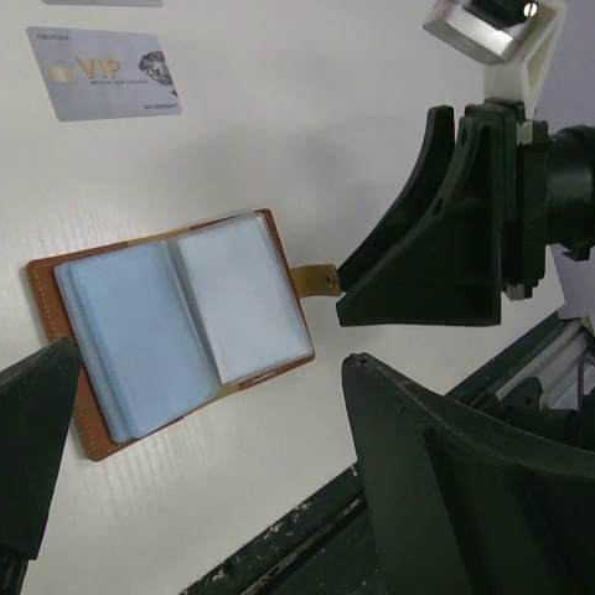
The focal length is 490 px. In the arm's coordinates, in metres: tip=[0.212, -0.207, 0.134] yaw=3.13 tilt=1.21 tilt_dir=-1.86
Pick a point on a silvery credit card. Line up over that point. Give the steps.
Silvery credit card: at (101, 74)
Where the gripper would land: (74, 388)
Error right in the picture ~ 0.000 m
Error up in the picture ~ 0.181 m
Picture right, in the arm's axes = (cos(yaw), sin(yaw)) = (cos(3.13), sin(3.13)) = (-1.000, 0.012)
Picture up, in the arm's axes = (-sin(yaw), cos(yaw)) = (-0.012, -1.000)
Move = error right * picture right + error up * picture up = 0.000 * (-1.000, 0.012) + 0.181 * (-0.012, -1.000) = (-0.002, -0.181) m
Goal = tip + move = (0.212, -0.207) + (-0.002, -0.181) = (0.210, -0.388) m
Distance to move = sqrt((-0.002)**2 + (-0.181)**2) = 0.181 m
Lined up to begin with (within 0.02 m)? 0.181 >= 0.02, so no
